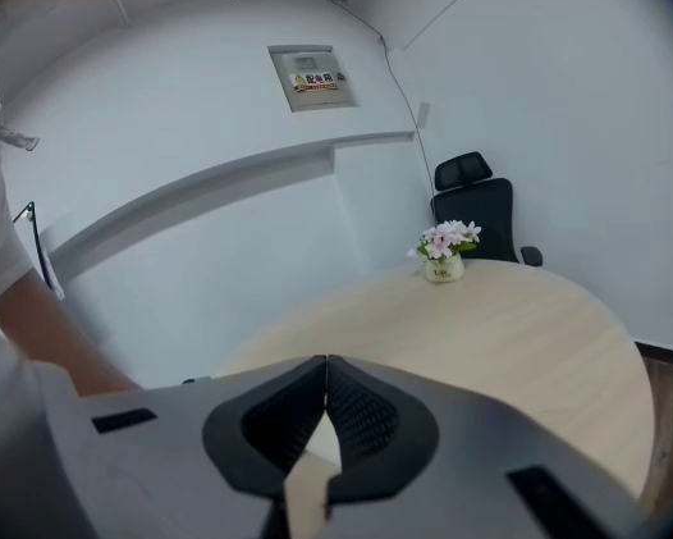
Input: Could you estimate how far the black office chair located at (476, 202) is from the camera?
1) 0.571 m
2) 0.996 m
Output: 2
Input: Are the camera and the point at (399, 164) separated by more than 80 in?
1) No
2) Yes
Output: 1
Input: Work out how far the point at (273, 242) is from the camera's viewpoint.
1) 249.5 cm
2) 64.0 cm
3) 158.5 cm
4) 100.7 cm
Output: 4
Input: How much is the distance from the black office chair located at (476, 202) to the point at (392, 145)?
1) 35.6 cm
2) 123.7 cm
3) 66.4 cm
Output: 3
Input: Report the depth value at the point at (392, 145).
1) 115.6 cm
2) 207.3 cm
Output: 1
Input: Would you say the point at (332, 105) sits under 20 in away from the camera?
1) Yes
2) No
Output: 2
